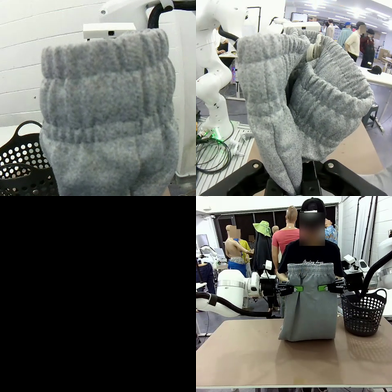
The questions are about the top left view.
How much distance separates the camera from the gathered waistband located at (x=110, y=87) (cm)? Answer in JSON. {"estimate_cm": 7}
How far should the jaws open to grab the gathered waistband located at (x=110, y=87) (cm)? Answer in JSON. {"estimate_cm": 3}
